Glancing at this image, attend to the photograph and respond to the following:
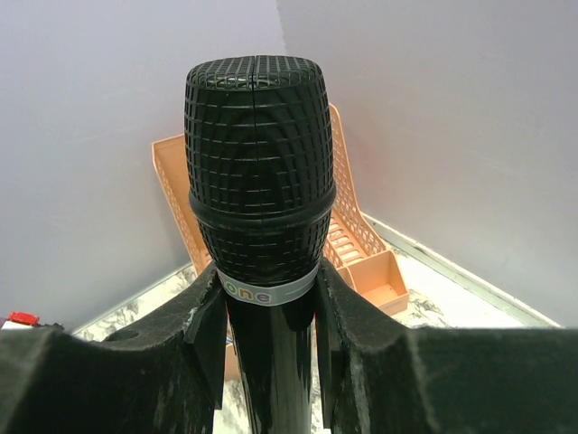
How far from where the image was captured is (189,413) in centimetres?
7.5

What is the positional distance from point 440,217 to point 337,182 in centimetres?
21.2

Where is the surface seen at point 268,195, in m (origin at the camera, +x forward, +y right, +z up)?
(0.094, -0.006, 0.006)

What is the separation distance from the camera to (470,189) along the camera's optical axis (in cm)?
56.0

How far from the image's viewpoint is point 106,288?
733 mm

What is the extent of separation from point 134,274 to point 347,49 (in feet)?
2.03

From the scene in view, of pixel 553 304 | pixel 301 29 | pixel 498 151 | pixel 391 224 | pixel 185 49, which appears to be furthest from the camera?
pixel 391 224

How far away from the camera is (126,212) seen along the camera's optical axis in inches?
27.17

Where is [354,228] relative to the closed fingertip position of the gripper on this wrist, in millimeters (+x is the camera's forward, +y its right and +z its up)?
(574, 134, 2)

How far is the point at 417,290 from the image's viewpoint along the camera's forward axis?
633 millimetres

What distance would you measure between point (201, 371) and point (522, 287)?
0.63 m

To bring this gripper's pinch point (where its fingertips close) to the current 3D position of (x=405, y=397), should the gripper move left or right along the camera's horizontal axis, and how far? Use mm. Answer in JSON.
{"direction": "right", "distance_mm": 19}

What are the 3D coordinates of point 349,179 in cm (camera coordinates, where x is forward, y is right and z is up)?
(66.8, 10.8, 7.5)

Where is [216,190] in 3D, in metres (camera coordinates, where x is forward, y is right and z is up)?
(0.096, -0.020, 0.008)

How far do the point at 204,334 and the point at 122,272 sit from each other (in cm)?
73.7

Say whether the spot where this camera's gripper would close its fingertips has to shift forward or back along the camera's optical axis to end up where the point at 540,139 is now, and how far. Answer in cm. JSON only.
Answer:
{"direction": "forward", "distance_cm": 28.8}

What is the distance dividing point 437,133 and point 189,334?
1.848ft

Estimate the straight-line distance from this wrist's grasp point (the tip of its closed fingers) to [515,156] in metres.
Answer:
0.46

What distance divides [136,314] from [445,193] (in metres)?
0.62

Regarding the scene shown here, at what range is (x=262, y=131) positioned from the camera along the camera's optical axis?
0.09 meters

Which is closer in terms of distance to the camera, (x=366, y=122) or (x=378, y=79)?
(x=378, y=79)

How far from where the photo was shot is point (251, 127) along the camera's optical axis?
0.281 ft

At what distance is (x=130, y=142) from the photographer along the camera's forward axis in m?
0.64

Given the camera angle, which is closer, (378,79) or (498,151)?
(498,151)

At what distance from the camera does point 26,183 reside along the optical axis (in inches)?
22.41

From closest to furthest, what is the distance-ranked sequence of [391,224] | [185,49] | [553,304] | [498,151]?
[498,151]
[553,304]
[185,49]
[391,224]

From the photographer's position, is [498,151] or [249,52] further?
[249,52]
